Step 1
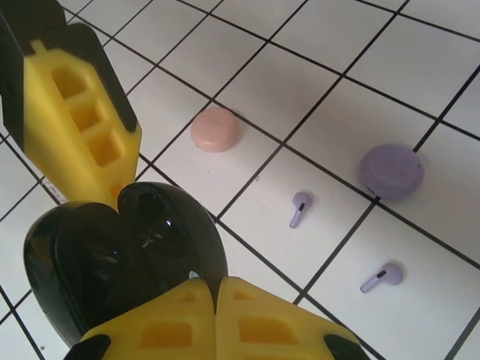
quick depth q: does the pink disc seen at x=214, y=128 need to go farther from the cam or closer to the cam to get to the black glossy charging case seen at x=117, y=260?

closer

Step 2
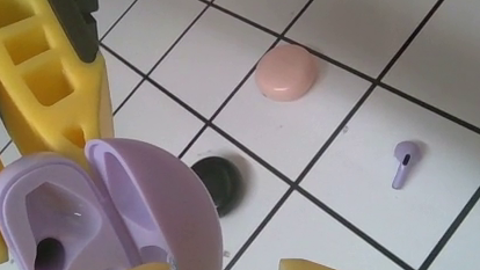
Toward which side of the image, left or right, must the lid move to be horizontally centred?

right

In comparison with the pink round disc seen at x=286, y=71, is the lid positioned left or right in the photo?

left

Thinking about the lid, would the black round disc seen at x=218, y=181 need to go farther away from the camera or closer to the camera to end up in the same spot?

closer

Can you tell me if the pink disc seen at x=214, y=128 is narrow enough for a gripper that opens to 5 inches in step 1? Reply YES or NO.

YES

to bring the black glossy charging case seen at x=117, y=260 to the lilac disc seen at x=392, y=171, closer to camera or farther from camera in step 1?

farther

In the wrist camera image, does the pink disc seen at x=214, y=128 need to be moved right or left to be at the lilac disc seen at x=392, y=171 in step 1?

right

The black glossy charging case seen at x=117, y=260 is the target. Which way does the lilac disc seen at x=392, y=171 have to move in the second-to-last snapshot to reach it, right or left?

left

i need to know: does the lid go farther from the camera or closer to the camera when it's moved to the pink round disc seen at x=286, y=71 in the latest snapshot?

farther

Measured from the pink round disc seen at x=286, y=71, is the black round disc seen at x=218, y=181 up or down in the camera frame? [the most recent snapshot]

down

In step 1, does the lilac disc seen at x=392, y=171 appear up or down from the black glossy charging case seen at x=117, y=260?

up

